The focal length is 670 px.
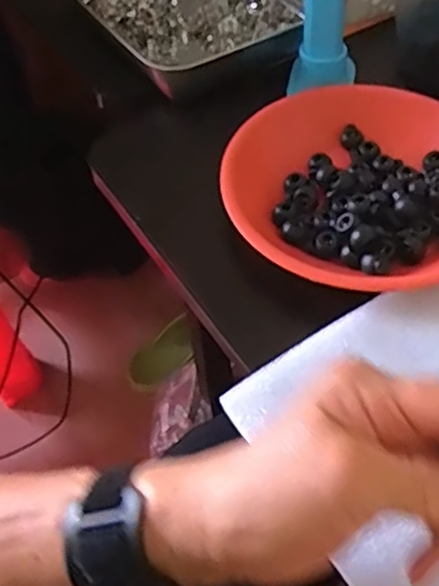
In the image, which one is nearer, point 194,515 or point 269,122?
point 194,515

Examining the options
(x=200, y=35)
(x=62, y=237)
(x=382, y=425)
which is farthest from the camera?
(x=62, y=237)

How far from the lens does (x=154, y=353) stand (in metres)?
1.227

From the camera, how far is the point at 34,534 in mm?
300

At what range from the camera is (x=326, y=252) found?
0.426m

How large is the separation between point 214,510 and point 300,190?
0.247 metres

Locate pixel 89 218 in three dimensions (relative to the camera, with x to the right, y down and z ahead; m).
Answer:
(-0.182, -0.106, 0.960)

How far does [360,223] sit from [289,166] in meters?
0.086

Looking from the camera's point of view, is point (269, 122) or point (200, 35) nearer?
point (269, 122)

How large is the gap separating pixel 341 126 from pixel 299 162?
0.162 ft

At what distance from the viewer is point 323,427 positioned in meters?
0.255

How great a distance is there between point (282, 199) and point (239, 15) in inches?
9.91

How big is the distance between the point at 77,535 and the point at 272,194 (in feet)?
0.840

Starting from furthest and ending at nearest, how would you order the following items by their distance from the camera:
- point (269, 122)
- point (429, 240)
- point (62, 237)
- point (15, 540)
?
point (62, 237) > point (269, 122) > point (429, 240) > point (15, 540)

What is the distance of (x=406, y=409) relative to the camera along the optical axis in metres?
0.259

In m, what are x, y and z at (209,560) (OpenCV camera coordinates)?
(-0.003, 0.103, 0.275)

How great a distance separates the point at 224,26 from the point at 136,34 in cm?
8.0

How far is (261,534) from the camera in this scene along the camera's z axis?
0.258m

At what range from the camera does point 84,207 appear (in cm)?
95.0

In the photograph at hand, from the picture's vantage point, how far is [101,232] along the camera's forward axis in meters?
0.997

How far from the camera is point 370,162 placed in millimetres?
470

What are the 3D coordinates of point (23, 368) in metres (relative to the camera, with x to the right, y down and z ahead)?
(-0.325, 0.122, 1.177)

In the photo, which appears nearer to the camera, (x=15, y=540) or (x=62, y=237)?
(x=15, y=540)
